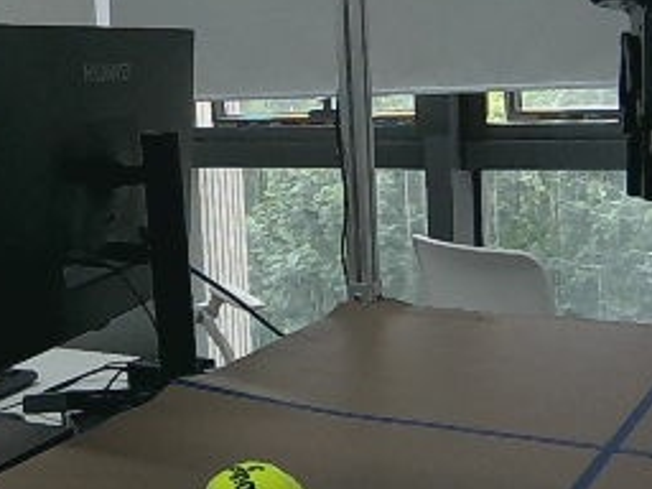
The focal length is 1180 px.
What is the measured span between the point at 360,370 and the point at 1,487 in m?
0.389

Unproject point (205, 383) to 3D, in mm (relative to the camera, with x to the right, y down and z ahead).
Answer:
(-113, 128, 1109)

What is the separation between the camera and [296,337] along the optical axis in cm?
127.3

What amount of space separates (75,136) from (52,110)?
0.052 m

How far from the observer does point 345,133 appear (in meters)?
1.394

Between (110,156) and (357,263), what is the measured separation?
1.117 feet

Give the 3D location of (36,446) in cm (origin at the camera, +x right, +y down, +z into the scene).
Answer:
(-26.0, 18.2, 107.0)

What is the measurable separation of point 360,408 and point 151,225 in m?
0.323

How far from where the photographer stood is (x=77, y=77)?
1.168 metres

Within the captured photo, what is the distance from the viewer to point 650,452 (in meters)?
0.913

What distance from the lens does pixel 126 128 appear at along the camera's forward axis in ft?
4.169

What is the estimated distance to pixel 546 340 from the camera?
1233 millimetres

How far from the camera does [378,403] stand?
1.039 meters

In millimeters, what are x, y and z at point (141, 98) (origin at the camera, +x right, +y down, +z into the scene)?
(-206, -163, 1303)

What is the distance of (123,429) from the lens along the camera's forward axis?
0.996 meters

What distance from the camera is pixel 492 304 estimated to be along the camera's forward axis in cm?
213.2
